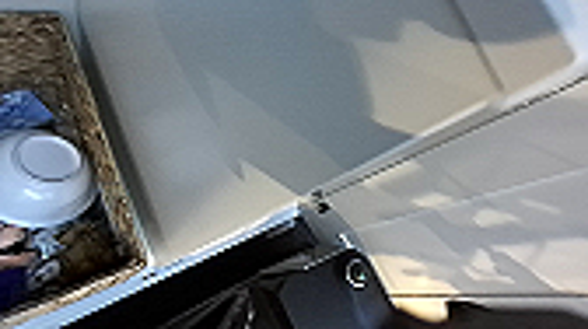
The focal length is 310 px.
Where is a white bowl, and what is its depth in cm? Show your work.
Pixel: (47, 190)
Endpoints: (47, 134), (47, 225)
Apparent size = 225 - 134 = 91 px
Real size ≈ 15.1 cm
Distance = focal length * real size / apparent size = 310 * 15.1 / 91 = 51.4 cm
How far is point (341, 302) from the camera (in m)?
0.620
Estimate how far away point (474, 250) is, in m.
0.561
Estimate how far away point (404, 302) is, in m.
0.756
